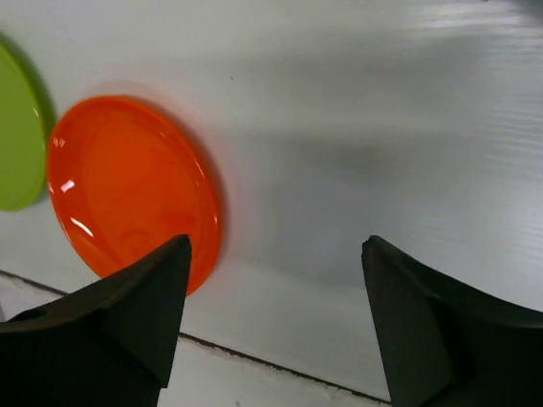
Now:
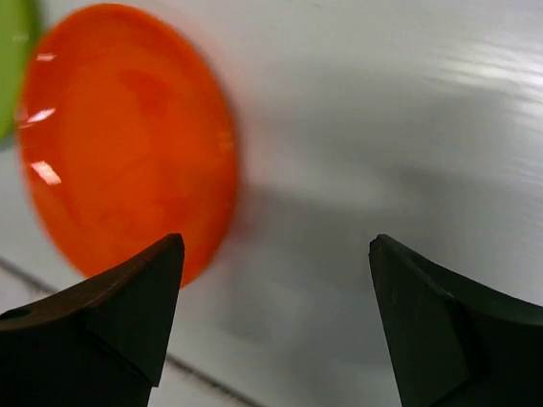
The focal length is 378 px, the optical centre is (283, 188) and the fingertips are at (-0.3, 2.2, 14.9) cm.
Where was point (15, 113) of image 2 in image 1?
[45, 176]
